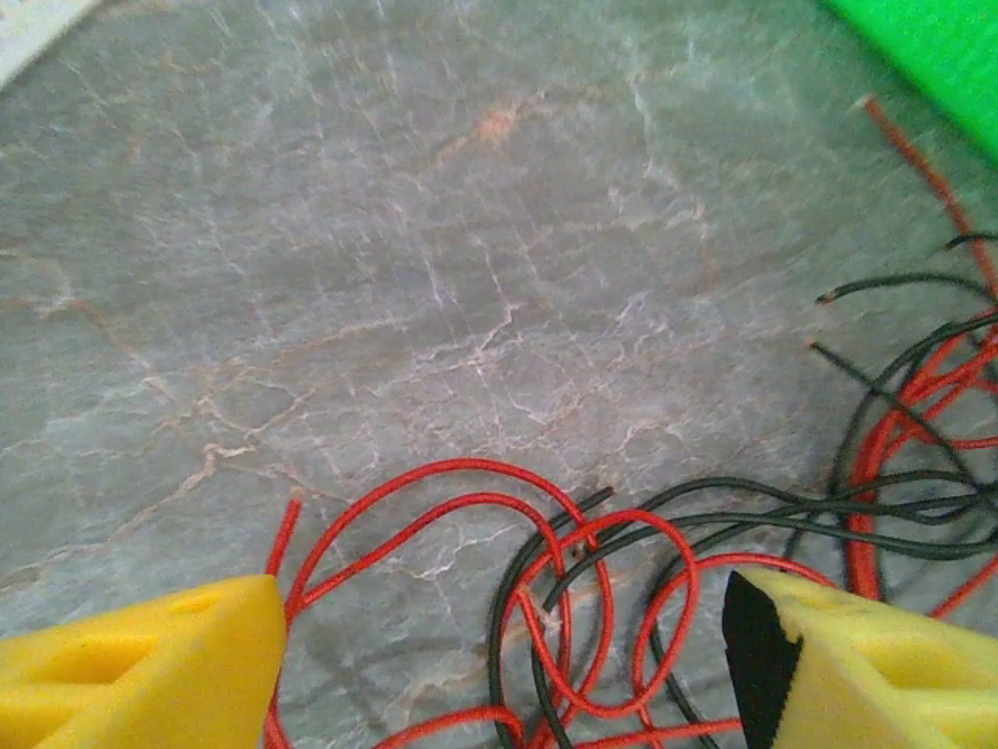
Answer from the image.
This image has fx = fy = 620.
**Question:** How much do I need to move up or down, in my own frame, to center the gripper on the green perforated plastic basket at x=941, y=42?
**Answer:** A correction of 86 millimeters up.

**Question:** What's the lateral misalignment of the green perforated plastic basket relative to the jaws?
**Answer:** Maybe 176 millimeters to the right.

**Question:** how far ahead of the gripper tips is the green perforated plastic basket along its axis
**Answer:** I'd say 212 millimeters.

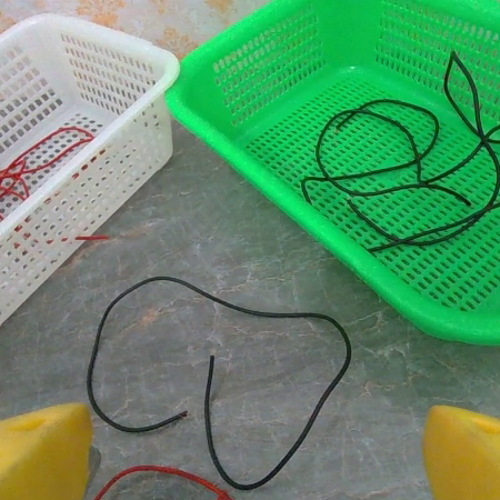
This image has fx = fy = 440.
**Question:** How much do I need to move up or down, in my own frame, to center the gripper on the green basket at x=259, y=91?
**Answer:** A correction of 35 millimeters up.

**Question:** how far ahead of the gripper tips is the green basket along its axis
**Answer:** I'd say 428 millimeters.

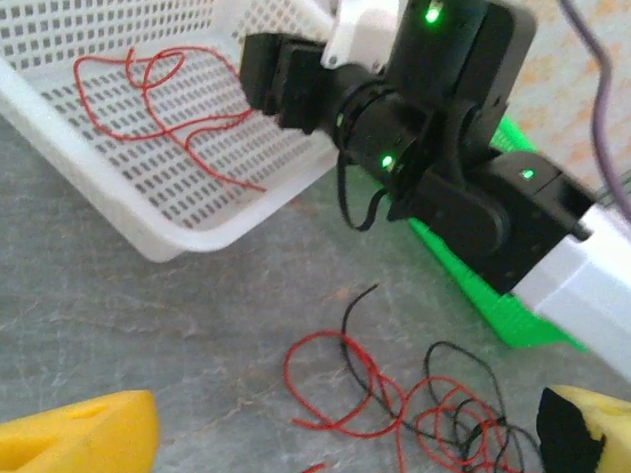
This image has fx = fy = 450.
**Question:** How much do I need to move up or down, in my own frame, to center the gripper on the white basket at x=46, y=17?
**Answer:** A correction of 80 millimeters up.

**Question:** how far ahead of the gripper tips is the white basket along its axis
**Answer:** I'd say 324 millimeters.

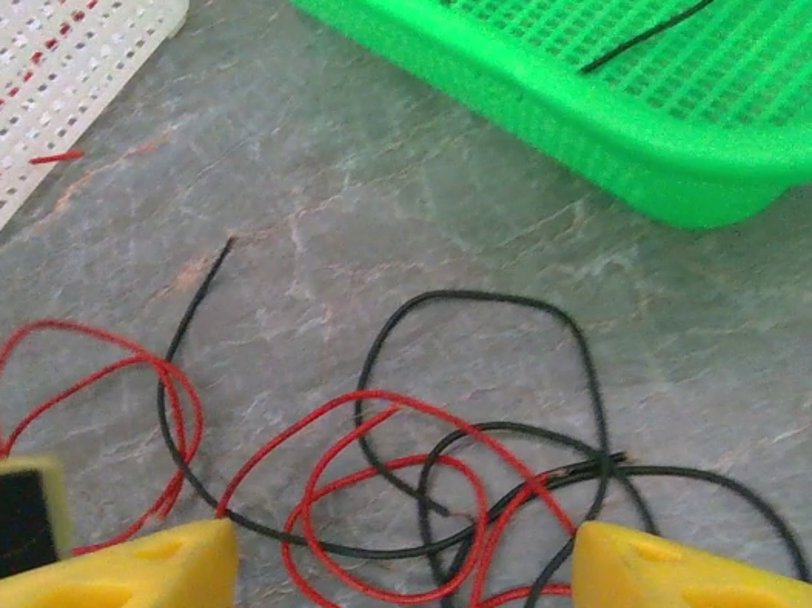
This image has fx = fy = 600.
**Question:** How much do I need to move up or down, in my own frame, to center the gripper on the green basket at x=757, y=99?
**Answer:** A correction of 47 millimeters up.

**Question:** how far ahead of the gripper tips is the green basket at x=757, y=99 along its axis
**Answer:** I'd say 208 millimeters.

